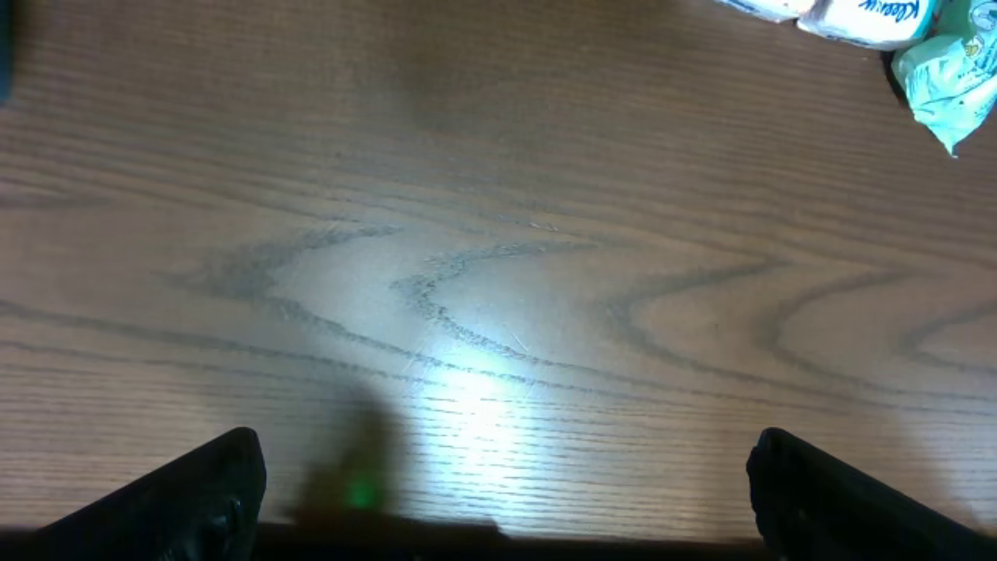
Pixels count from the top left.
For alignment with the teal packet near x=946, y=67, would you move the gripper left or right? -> Right, that's it.
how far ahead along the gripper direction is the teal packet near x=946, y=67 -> 19.6 centimetres in the pointing direction.
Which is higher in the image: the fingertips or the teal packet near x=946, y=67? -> The teal packet near x=946, y=67 is higher in the image.
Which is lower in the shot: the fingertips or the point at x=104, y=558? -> The point at x=104, y=558 is lower in the shot.
